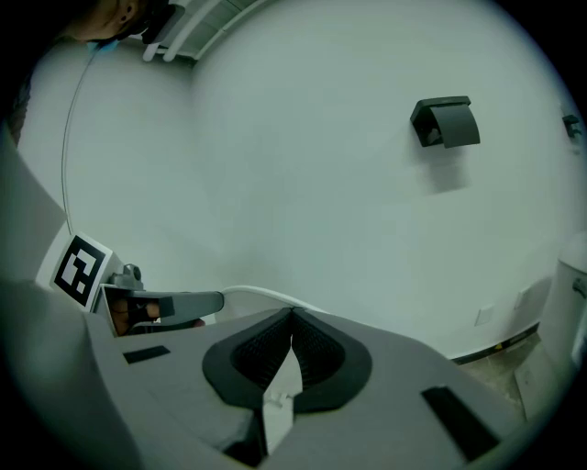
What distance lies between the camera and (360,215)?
16.24 inches

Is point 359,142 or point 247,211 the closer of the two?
point 359,142

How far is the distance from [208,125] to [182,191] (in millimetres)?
451

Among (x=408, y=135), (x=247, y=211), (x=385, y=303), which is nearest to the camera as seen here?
(x=408, y=135)

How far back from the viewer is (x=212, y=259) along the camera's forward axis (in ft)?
2.450

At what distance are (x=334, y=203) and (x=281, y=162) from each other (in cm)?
25.8

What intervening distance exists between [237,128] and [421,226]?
0.863m

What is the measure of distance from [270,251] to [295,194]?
0.284 meters

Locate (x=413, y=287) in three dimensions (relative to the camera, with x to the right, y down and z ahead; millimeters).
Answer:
(408, 186, 367)

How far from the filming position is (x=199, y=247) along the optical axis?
698 mm

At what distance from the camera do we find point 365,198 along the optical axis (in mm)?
395

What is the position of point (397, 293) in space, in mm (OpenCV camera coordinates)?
(365, 210, 396)

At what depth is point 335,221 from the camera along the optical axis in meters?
0.456

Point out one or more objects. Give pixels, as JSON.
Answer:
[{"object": "dark box", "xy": [445, 122]}]

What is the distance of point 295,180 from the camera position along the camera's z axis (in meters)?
0.489

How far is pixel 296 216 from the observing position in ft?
1.704

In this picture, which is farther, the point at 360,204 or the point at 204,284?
the point at 204,284

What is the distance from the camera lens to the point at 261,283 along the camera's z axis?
69.9 centimetres
